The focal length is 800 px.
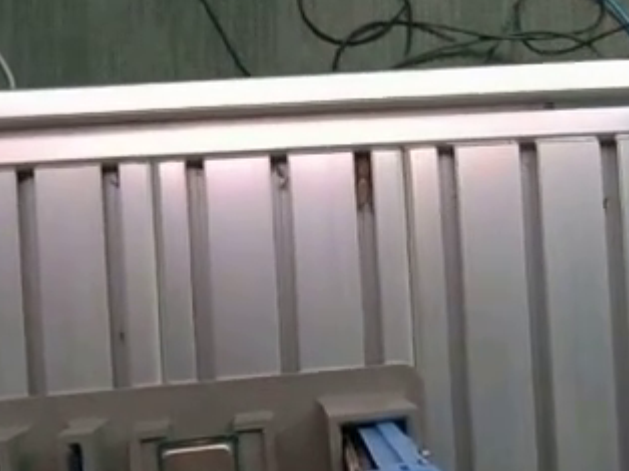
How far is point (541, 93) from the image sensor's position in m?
0.387

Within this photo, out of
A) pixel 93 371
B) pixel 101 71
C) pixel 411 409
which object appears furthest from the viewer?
pixel 101 71

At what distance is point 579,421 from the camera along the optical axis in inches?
14.91

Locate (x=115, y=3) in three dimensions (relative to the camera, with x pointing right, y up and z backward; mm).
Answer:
(-305, 355, -1237)

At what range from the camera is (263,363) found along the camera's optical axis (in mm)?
373

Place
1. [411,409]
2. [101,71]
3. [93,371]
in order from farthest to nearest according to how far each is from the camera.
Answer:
[101,71] > [93,371] > [411,409]

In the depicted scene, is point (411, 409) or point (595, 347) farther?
point (595, 347)

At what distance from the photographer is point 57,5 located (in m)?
1.234

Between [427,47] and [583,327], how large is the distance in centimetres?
93.1

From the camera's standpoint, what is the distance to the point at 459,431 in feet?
1.236

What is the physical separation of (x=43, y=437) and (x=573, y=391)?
0.251m

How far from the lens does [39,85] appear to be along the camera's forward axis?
1223 millimetres

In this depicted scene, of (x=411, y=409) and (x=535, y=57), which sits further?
(x=535, y=57)

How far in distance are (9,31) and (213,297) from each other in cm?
100.9

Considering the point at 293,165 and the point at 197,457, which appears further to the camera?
the point at 293,165

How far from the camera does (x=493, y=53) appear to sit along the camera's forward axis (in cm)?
125.1

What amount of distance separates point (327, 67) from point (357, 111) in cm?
87.3

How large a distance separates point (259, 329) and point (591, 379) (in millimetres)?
162

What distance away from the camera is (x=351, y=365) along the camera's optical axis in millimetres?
374

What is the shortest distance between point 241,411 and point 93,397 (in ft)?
0.226

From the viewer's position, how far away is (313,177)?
1.254ft

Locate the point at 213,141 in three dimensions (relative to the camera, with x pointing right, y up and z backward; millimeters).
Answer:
(-48, 44, -381)

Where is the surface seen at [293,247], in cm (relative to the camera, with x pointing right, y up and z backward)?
(-1.0, -0.6, -38.0)
